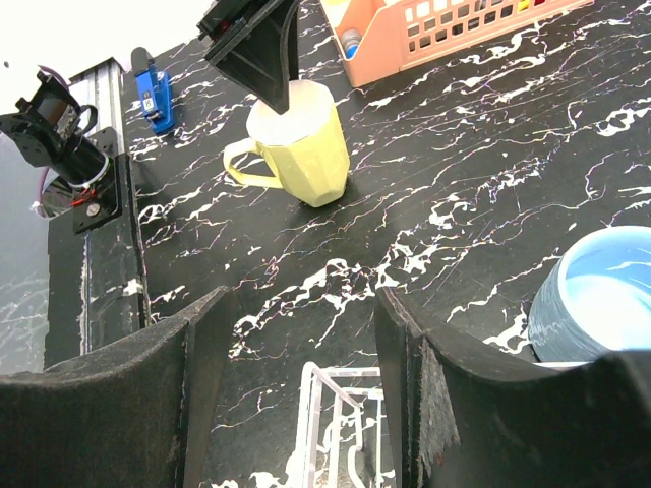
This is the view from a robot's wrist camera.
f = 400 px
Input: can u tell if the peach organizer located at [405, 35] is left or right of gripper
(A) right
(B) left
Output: A
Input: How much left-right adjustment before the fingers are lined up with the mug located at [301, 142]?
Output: Left 1.0 centimeters
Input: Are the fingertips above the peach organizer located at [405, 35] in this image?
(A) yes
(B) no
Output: B
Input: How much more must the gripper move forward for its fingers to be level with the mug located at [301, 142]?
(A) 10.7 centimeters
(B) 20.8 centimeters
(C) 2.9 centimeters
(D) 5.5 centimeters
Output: B
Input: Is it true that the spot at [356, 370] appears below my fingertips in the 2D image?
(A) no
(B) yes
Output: B
